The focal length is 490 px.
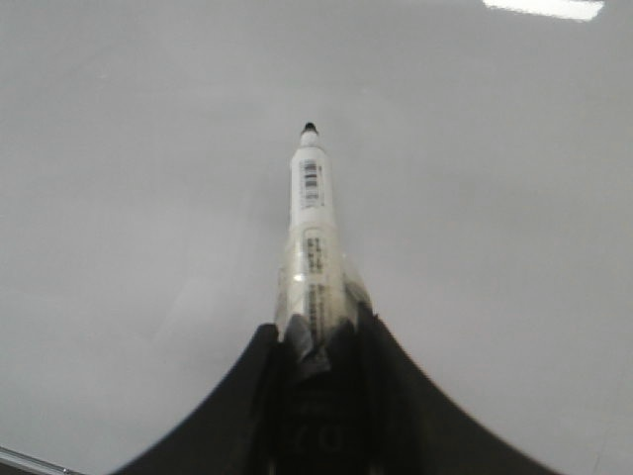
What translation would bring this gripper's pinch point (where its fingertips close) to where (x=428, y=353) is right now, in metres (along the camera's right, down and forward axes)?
(0.062, 0.040, 0.161)

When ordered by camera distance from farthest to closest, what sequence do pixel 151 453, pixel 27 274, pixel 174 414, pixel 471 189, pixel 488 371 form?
pixel 174 414 > pixel 27 274 > pixel 488 371 > pixel 471 189 > pixel 151 453

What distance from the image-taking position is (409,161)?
0.241 metres

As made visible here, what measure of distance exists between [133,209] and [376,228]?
0.144m

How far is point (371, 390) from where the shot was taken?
83 millimetres

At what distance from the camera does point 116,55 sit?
25.9 cm

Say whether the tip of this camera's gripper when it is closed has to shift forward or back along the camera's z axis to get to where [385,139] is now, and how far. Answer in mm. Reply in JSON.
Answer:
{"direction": "forward", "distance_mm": 124}

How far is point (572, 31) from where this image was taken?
8.15 inches

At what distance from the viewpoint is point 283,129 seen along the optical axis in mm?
251

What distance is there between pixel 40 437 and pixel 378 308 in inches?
11.93

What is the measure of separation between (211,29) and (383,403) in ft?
0.705

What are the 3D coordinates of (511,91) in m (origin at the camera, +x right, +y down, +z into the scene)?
(0.089, -0.060, 0.220)

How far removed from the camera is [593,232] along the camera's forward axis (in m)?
0.233

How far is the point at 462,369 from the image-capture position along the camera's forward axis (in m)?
0.275

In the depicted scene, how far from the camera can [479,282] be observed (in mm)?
255

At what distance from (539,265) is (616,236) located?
3.6cm

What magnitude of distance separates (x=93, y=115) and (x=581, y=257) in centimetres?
26.5

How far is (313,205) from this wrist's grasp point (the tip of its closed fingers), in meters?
0.058

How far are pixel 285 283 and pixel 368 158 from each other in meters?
0.139

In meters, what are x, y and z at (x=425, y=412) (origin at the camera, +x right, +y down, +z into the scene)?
(0.017, 0.029, 0.076)

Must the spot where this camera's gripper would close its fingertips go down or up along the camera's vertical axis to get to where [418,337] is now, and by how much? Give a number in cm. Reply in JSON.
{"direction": "down", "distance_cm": 3.1}

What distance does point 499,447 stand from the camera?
6.9cm

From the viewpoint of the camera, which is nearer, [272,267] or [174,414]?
[272,267]

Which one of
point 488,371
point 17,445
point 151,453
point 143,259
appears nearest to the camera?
point 151,453

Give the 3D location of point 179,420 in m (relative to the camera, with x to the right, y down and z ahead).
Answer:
(-0.094, 0.136, 0.346)

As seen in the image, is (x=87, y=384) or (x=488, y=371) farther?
(x=87, y=384)

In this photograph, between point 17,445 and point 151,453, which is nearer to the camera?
point 151,453
